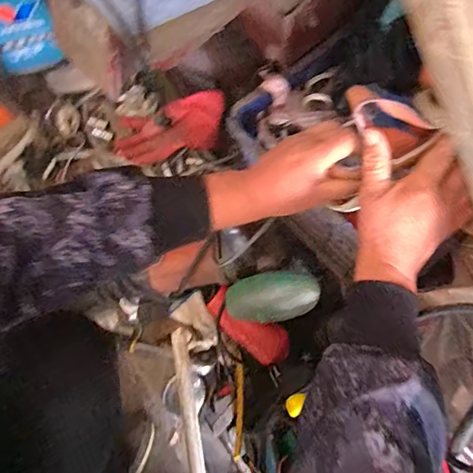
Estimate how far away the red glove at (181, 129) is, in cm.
85.4
